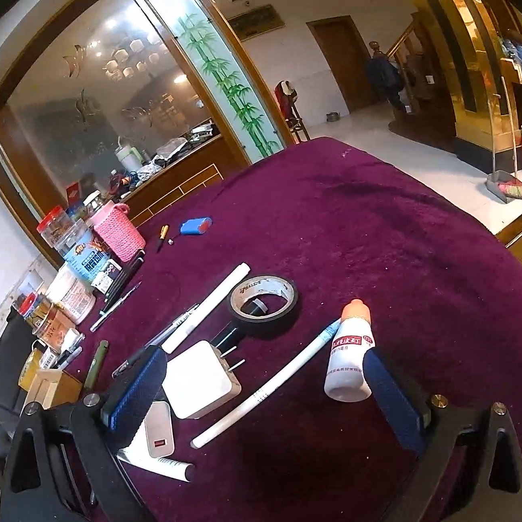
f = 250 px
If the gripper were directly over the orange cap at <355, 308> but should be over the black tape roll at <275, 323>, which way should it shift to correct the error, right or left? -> left
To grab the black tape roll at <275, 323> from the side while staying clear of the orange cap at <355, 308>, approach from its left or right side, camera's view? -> left
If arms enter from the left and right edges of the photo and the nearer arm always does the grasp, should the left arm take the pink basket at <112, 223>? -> yes
